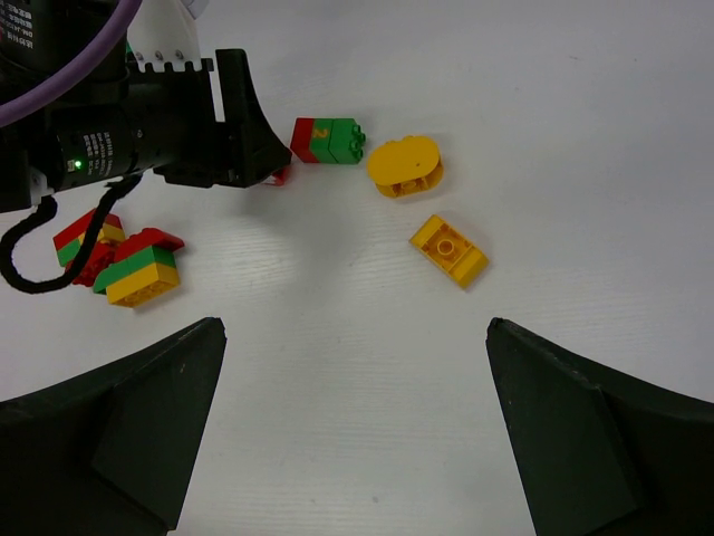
Operator: Sliding a ruler held flat across the picture from its top edge downward, which of the yellow oval lego at <405, 166> or the flat yellow lego at <449, 250> does the ruler reach first?
Robot: The yellow oval lego.
Operator: Taking the top-left corner as the origin, which would have the maximum y pixel coordinate, the flat yellow lego at <449, 250> or the yellow oval lego at <405, 166>?
Robot: The flat yellow lego.
